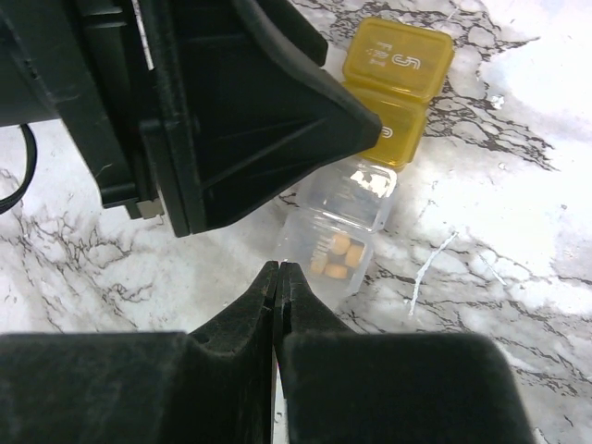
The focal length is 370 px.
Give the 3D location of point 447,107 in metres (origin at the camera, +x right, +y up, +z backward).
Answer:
(0.069, 0.053, -0.167)

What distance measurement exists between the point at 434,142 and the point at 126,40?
13.4 centimetres

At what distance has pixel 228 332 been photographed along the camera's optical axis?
0.078m

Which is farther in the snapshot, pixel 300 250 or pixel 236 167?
pixel 300 250

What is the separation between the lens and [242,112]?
102 mm

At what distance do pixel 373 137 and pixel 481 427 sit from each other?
0.124 metres

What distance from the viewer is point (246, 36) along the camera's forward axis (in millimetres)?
79

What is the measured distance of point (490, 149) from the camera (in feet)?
0.528

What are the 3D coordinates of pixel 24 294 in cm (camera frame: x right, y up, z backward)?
(-17.4, -4.5, -22.9)

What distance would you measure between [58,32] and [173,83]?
0.022 meters

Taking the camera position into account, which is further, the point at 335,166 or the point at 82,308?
the point at 82,308

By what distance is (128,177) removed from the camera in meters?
0.102

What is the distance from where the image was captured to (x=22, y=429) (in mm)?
29

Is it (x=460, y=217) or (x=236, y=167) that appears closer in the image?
(x=236, y=167)

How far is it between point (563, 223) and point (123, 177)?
0.556 ft

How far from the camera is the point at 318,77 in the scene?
102 mm

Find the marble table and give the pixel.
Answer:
(499, 230)

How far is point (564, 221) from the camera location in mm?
152
